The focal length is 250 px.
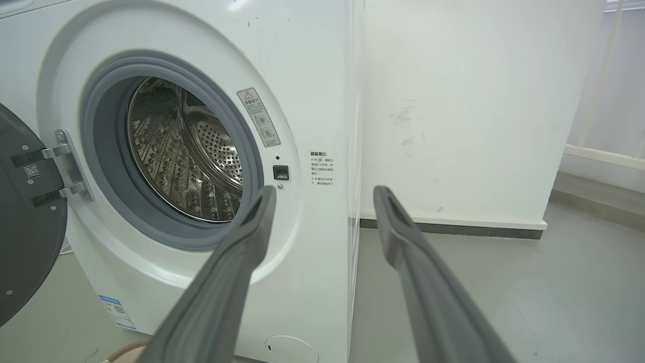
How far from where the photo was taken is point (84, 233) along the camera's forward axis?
49.0cm

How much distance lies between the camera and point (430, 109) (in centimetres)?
83.8

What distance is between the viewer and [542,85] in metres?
0.745

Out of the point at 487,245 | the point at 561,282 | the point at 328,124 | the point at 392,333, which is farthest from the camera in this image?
the point at 487,245

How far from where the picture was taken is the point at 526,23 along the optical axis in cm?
69.7

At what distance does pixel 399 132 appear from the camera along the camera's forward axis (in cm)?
88.7

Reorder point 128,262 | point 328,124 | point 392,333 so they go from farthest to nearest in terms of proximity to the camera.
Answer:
point 392,333 > point 128,262 > point 328,124

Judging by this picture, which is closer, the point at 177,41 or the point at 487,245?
the point at 177,41

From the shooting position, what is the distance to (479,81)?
778mm

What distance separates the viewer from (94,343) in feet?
2.004

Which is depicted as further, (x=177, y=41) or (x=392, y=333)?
(x=392, y=333)

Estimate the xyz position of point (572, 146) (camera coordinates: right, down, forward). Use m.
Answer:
(1.195, -0.158, 1.124)

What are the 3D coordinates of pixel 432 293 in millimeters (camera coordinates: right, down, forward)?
(30, 31, 67)

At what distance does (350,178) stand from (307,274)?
6.97 inches

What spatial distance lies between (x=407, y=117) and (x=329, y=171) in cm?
64.5

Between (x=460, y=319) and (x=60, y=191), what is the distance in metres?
0.624

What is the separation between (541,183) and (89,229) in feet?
4.267

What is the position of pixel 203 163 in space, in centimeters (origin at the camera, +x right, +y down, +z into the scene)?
(-38.5, -5.3, 81.2)

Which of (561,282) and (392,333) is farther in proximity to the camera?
(561,282)

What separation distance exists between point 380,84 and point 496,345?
0.883 metres

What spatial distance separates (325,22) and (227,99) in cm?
16.4

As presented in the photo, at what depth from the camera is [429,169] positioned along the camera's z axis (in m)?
0.910

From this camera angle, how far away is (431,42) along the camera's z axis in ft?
2.515
